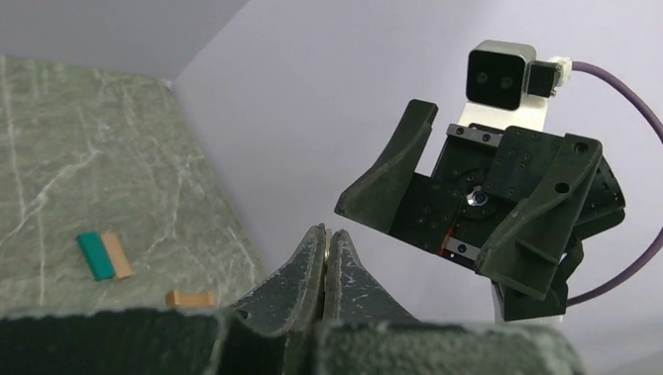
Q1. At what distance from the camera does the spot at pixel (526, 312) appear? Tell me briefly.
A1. About 0.357 metres from the camera.

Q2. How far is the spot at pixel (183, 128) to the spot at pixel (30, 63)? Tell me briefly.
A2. Looks like 0.303 metres.

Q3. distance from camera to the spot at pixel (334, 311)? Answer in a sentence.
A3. Its depth is about 0.081 metres.

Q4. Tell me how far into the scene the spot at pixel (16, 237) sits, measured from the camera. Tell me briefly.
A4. 0.590 metres from the camera.

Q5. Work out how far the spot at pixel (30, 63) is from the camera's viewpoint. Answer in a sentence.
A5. It's about 0.758 metres away.

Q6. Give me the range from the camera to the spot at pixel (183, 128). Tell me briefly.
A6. Looks like 0.979 metres.

